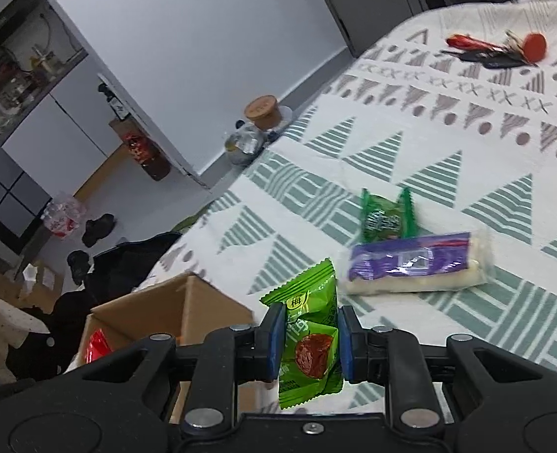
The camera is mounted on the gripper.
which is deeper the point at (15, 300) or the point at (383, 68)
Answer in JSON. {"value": "point at (15, 300)"}
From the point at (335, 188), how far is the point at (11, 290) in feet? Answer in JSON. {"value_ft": 6.2}
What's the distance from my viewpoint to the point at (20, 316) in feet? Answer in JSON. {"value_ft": 2.7}
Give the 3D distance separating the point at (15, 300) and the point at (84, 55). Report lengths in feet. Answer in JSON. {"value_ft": 5.2}
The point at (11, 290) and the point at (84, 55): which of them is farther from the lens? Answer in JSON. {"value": "point at (84, 55)"}
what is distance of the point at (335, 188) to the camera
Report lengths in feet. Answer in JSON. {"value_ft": 1.3}
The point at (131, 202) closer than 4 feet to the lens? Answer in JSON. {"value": false}
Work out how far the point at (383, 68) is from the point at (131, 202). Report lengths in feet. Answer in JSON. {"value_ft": 5.3}
